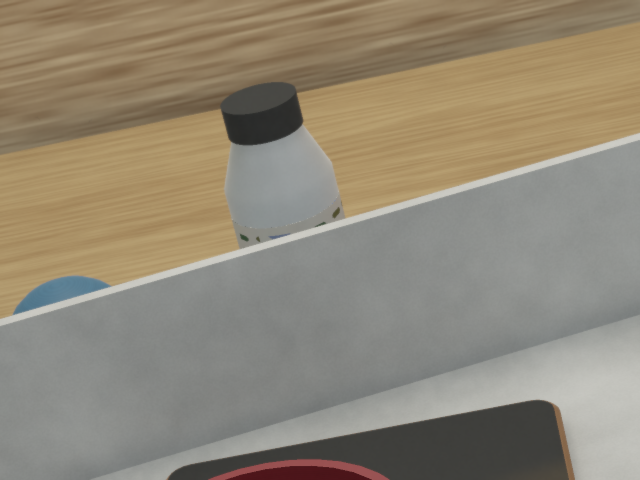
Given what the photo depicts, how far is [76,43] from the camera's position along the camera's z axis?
103.9cm

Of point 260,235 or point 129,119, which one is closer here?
point 260,235

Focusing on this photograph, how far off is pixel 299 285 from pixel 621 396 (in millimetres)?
124

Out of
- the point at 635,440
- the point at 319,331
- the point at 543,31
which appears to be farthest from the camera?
the point at 543,31

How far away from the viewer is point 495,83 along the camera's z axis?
3.203 ft

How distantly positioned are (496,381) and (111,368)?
145mm

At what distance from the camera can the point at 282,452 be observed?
0.673 metres

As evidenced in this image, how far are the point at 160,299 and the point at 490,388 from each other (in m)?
0.128

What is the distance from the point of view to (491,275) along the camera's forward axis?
702 mm

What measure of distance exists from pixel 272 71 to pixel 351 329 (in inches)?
14.64

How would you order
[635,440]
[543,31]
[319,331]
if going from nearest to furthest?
1. [635,440]
2. [319,331]
3. [543,31]

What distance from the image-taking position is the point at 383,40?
3.404 feet

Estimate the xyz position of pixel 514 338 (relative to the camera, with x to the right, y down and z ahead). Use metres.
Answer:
(0.075, 0.038, 0.715)

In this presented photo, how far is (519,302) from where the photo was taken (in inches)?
27.90

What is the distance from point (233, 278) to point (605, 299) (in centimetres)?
14.6

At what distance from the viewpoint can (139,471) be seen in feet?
2.295

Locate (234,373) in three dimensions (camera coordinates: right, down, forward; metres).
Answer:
(-0.032, 0.050, 0.697)

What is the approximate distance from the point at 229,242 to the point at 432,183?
100mm

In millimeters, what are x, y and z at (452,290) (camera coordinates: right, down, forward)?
(50, 19, 701)

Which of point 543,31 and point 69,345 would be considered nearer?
point 69,345

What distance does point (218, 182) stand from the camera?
3.083 feet

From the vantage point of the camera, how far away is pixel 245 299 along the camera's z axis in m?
0.686

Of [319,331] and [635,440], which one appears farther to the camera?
[319,331]
